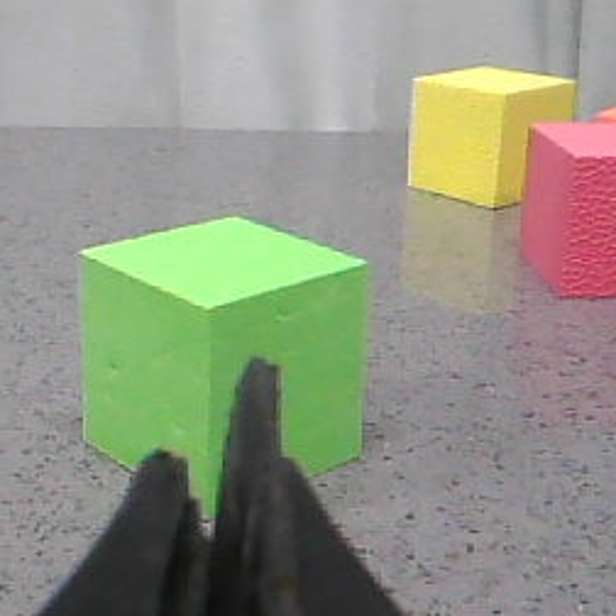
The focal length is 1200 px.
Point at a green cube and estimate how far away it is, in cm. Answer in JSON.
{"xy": [194, 299], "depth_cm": 30.7}
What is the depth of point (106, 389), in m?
0.35
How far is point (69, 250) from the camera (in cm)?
54.0
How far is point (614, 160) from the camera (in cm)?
47.0
